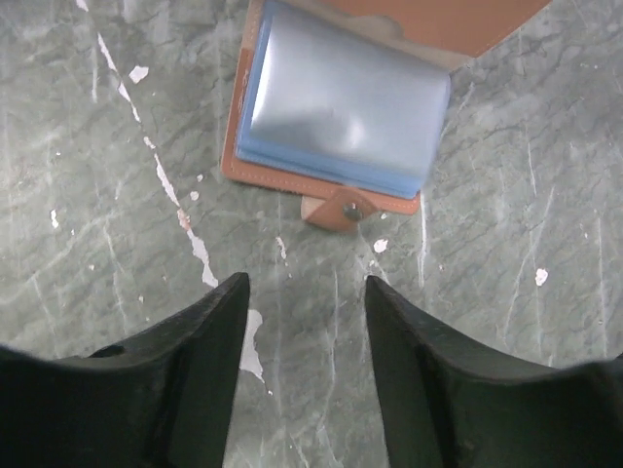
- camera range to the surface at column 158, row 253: 17.2 cm
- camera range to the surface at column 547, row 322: 22.8 cm
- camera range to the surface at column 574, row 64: 23.7 cm
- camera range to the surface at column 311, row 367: 18.9 cm
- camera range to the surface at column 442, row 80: 18.3 cm
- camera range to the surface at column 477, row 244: 21.6 cm
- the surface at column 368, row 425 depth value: 19.6 cm
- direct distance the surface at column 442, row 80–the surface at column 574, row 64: 12.1 cm
